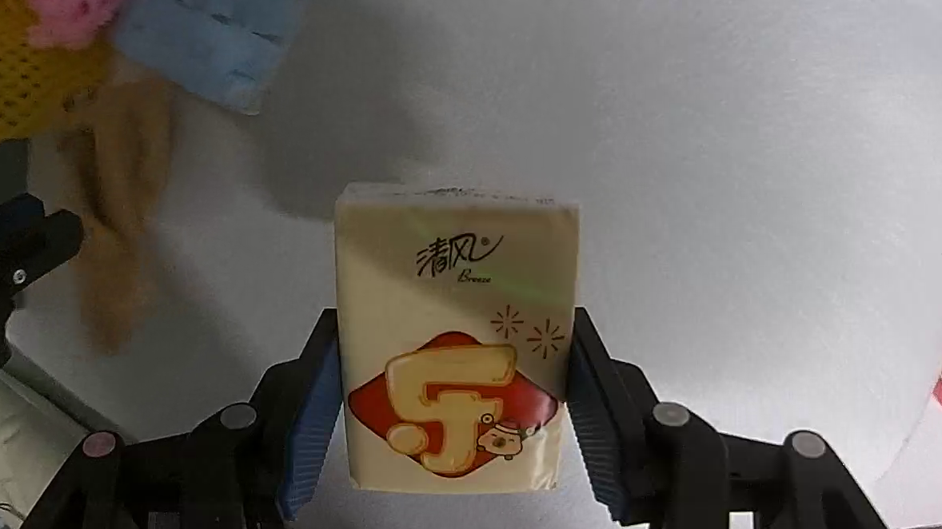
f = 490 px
What's the grasp width for the box at (453, 285)?
A) 50 millimeters
B) 28 millimeters
=> A) 50 millimeters
What's the depth of the box at (453, 285) in this frame?
A) 217 millimeters
B) 47 millimeters
C) 101 millimeters
=> C) 101 millimeters
